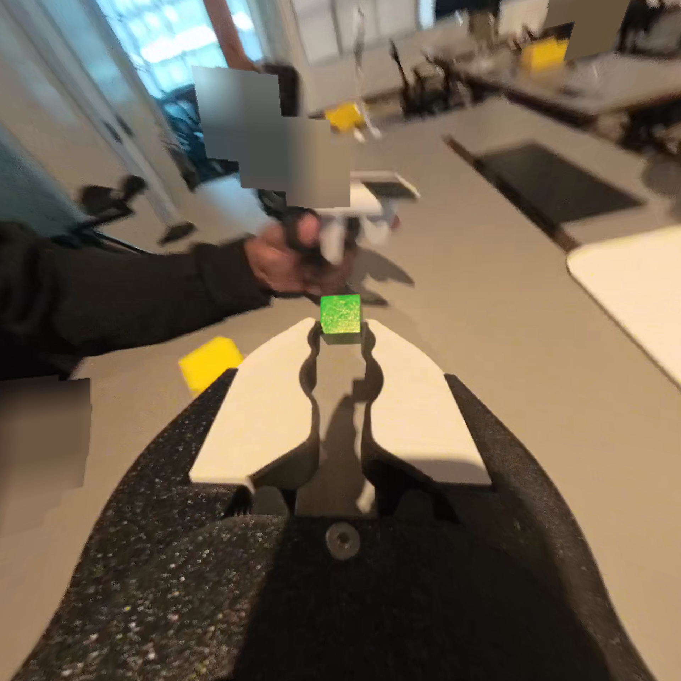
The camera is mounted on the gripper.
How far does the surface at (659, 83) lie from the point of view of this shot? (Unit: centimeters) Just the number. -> 166.0
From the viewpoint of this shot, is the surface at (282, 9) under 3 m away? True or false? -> False.
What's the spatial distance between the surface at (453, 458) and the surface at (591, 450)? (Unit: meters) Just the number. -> 0.184
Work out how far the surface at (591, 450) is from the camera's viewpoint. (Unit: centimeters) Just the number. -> 18.3
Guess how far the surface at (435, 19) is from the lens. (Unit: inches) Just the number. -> 170.0
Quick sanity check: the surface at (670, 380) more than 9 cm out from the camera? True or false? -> True.
